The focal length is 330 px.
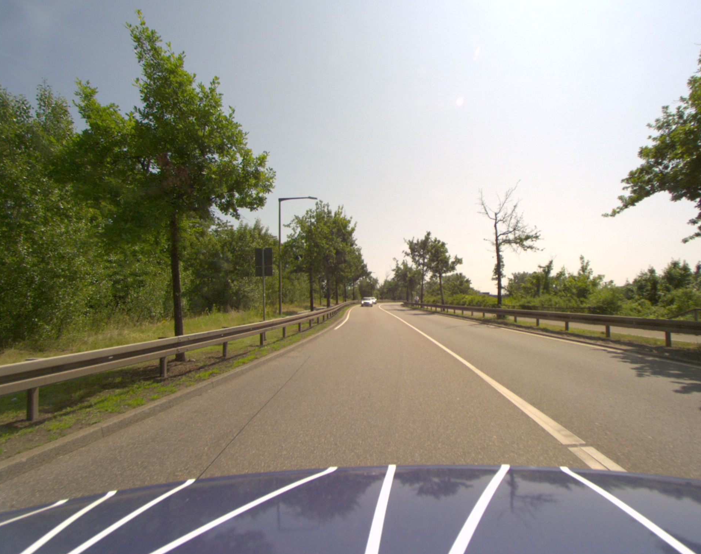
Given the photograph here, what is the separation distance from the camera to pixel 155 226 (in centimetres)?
639

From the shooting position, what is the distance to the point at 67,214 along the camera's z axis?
11.2 metres

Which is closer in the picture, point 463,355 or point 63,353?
point 463,355

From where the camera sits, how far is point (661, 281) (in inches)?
610

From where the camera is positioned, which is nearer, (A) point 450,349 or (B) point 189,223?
(B) point 189,223

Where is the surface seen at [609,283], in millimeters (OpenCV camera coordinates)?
(14720, 380, 17301)

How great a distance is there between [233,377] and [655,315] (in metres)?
16.6

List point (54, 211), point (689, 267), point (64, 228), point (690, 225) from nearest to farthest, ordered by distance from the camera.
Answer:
point (690, 225) < point (64, 228) < point (54, 211) < point (689, 267)

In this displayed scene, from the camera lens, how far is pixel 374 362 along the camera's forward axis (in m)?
8.30

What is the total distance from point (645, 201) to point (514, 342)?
5927 mm

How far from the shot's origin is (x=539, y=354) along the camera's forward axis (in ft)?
27.1

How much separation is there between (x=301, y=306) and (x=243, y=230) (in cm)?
1419

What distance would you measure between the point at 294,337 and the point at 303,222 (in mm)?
7071

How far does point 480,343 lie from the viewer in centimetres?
1069

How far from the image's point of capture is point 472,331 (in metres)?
14.1

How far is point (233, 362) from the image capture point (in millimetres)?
8381

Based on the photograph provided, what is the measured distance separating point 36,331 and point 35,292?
5.51 feet

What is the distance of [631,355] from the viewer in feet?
24.5

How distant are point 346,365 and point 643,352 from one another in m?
7.36

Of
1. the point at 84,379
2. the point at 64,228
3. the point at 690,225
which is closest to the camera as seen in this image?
the point at 84,379

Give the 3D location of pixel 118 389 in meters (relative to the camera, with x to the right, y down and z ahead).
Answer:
(-3.88, 1.94, 6.15)

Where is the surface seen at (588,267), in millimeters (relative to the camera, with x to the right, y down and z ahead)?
(16170, -685, 20847)

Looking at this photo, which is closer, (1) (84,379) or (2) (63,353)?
(1) (84,379)
